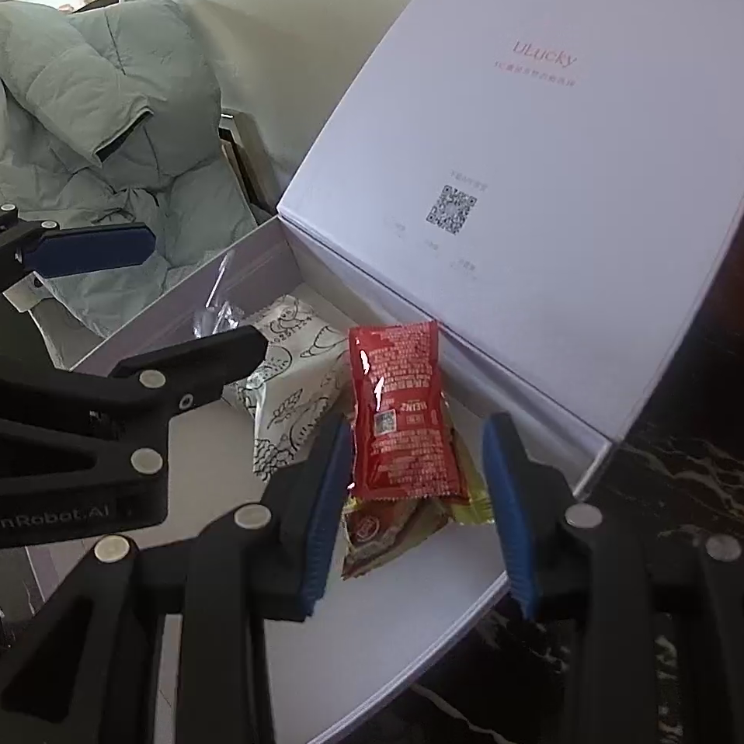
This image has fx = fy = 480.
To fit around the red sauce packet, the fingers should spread 0.034 meters.
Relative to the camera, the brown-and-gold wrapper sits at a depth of 0.165 meters.
